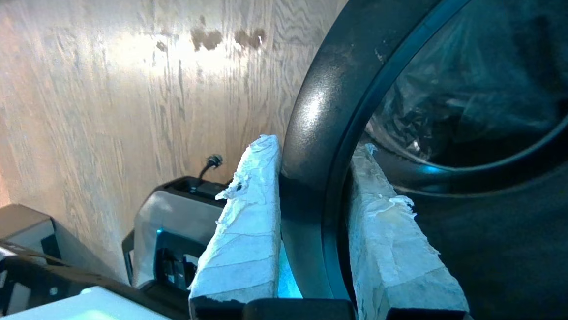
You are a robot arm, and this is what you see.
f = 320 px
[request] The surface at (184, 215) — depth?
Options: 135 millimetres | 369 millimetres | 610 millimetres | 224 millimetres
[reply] 610 millimetres
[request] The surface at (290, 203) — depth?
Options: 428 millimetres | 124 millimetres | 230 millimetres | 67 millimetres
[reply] 124 millimetres
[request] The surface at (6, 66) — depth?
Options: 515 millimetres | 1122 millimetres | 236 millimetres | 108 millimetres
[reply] 1122 millimetres
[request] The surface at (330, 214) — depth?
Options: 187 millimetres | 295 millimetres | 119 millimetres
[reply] 119 millimetres
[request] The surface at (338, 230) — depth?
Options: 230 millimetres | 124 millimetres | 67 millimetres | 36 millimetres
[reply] 124 millimetres
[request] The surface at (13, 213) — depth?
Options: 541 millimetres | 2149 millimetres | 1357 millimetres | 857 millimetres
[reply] 1357 millimetres
